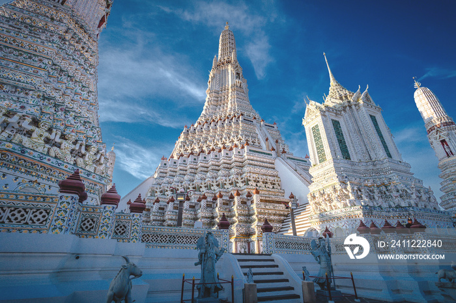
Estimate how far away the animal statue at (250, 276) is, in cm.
506.2
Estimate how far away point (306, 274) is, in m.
5.809
